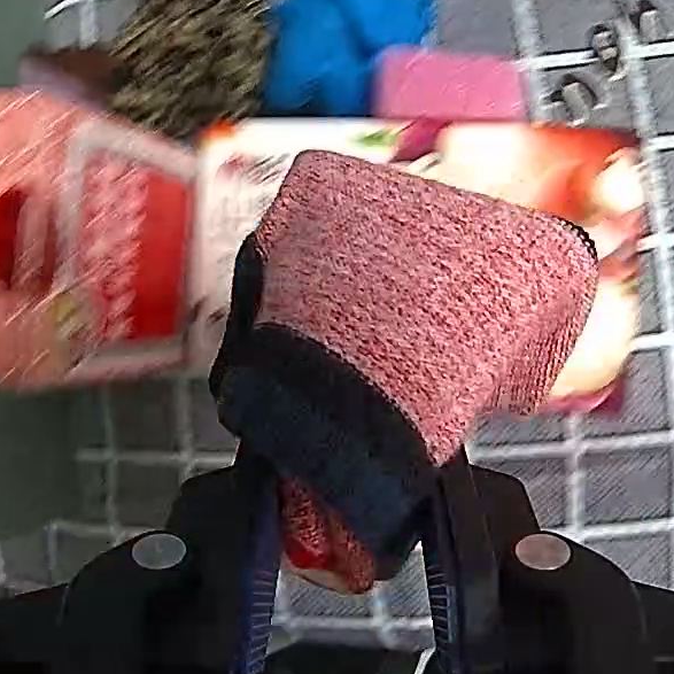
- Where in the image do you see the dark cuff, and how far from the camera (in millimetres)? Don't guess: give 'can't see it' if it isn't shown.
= 323,416, 90 mm
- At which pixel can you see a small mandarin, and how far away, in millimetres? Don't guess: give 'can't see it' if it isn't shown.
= can't see it
